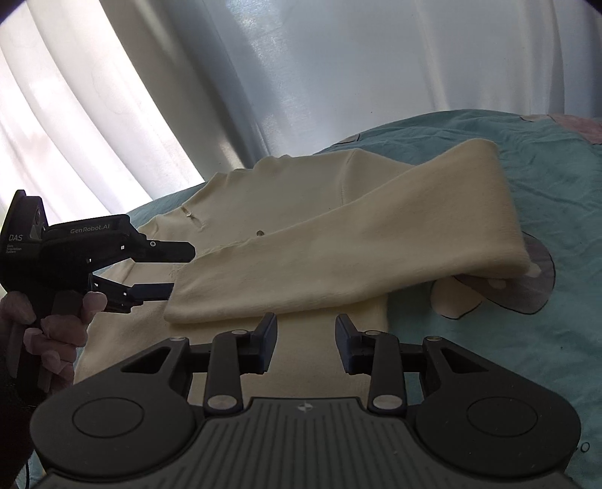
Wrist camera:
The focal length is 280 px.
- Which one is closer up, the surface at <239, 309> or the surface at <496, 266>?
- the surface at <496, 266>
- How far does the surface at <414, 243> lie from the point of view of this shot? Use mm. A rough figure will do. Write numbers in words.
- one hundred seventy-nine millimetres
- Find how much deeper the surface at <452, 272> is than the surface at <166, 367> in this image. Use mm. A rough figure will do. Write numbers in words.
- eighty-six millimetres
